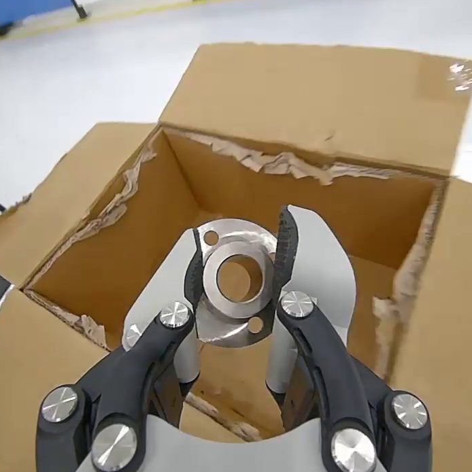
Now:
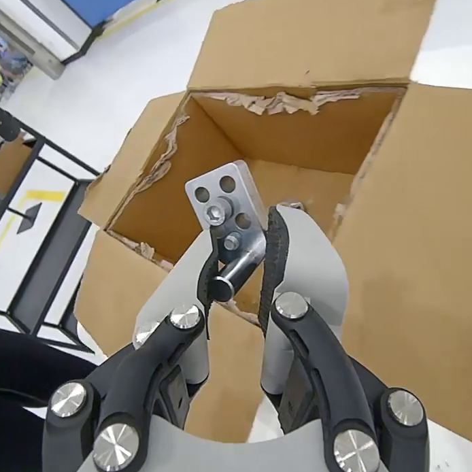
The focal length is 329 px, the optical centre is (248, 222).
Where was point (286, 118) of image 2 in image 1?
[288, 182]
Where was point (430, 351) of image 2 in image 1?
out of view
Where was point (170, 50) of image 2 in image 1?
[87, 70]
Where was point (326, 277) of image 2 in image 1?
moved
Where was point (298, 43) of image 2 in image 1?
[316, 105]
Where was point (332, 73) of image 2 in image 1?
[360, 147]
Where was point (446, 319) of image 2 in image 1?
out of view
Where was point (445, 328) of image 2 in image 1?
out of view
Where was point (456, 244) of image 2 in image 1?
out of view
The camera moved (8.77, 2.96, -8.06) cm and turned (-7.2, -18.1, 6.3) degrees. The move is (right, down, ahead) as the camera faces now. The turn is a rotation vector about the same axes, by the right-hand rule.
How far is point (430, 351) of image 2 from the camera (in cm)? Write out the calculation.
In image 1: out of view, so can't triangulate
Estimated depth ≈ 18.0 cm
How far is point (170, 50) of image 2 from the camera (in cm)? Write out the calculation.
In image 1: (87, 70)
Lens distortion: small
Without the rotation = (87, 70) rotated by (7.2, 18.1, -6.3) degrees = (179, 49)
Disparity in x = 179 − 170 = 9 px, too small to triangulate
Estimated depth ≈ 268.0 cm
